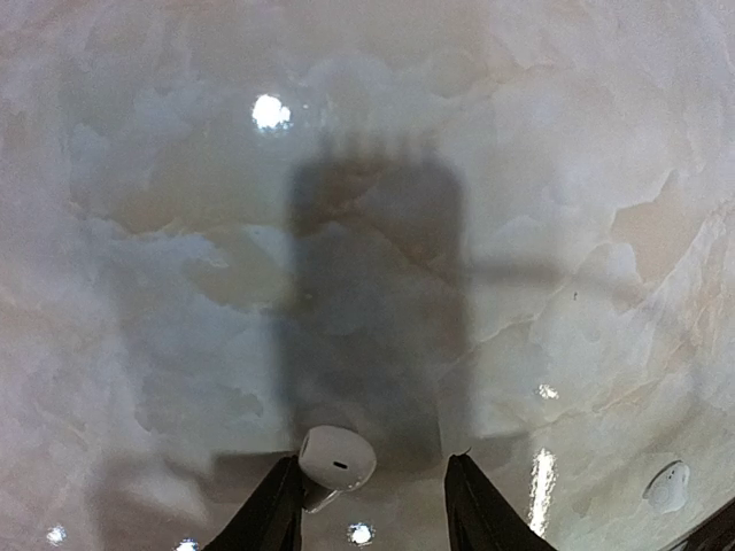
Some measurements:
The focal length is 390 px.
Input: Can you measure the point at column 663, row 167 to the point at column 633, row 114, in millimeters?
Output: 18 millimeters.
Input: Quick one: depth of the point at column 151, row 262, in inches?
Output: 3.0 inches.
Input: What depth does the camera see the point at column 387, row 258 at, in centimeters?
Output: 8.3 centimeters.
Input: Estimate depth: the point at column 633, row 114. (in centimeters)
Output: 8.2 centimeters.
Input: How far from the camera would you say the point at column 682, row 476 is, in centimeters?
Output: 11.4 centimeters.
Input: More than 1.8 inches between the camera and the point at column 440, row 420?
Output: Yes.
